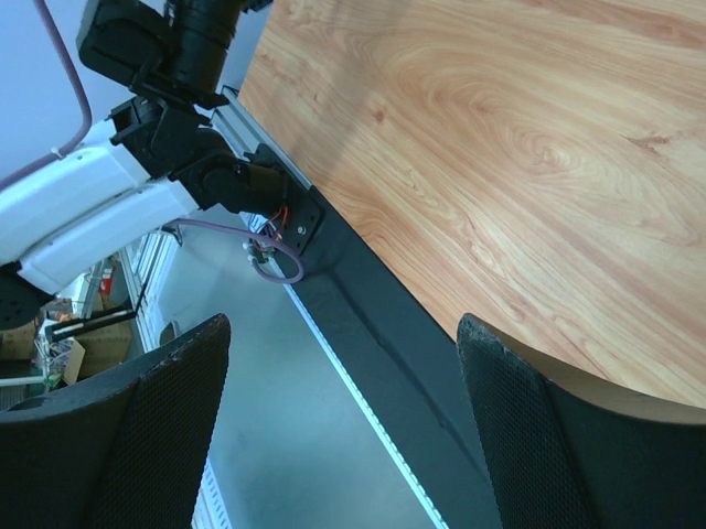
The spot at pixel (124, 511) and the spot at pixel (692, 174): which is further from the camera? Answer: I think the spot at pixel (692, 174).
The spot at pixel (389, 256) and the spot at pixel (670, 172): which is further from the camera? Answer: I think the spot at pixel (389, 256).
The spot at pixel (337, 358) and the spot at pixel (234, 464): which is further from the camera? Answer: I think the spot at pixel (234, 464).
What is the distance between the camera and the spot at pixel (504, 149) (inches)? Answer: 13.7 inches.
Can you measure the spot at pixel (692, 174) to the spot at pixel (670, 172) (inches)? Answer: Just about 0.4 inches.
